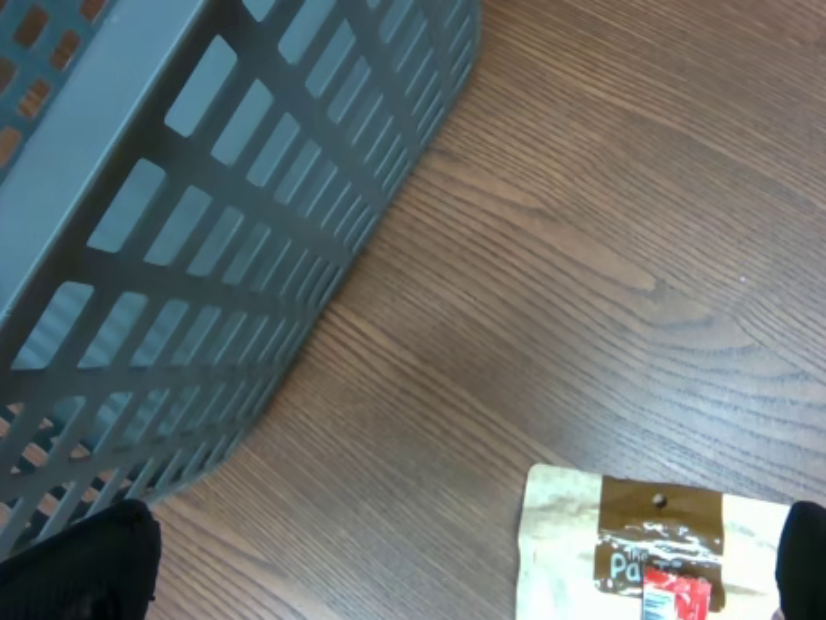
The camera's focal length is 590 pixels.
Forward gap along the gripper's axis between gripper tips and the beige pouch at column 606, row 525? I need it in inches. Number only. 7.3
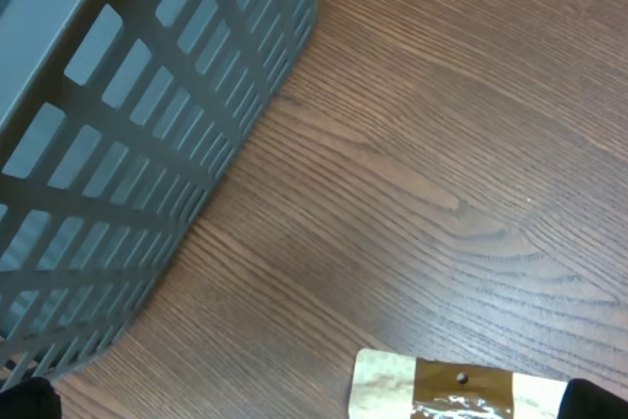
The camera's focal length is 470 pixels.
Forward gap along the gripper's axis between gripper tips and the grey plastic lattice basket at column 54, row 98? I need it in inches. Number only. 3.0
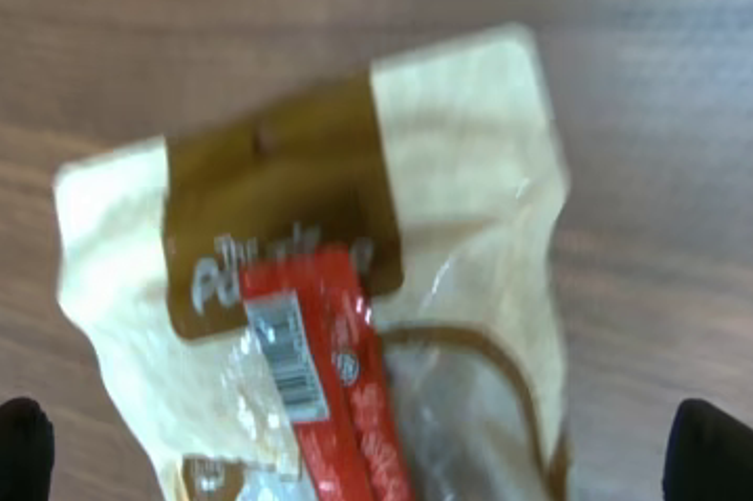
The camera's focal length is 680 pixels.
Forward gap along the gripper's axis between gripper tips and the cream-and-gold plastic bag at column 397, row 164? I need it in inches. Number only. 3.8
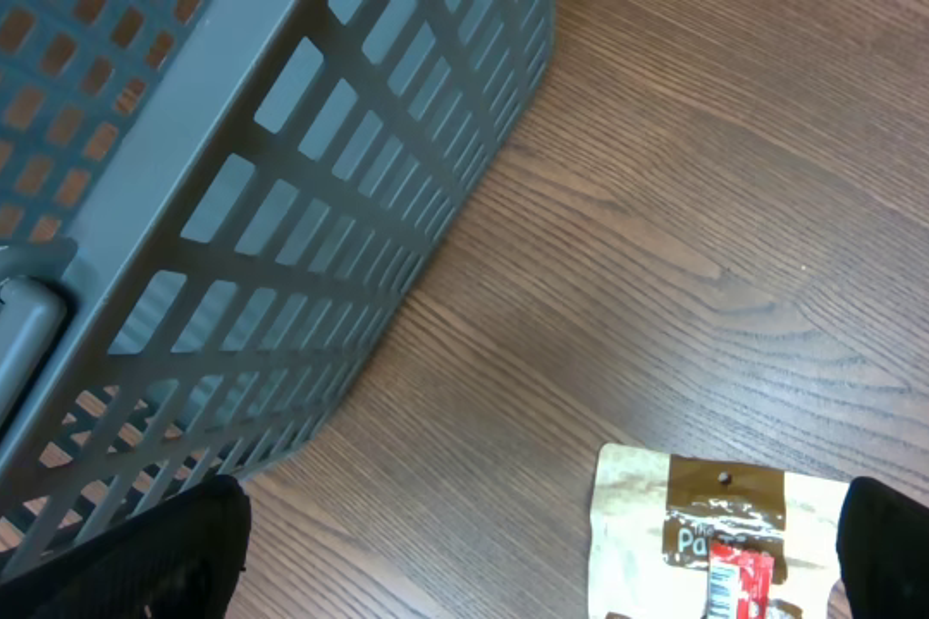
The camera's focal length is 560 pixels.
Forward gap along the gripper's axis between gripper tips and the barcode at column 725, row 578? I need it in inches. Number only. 5.7
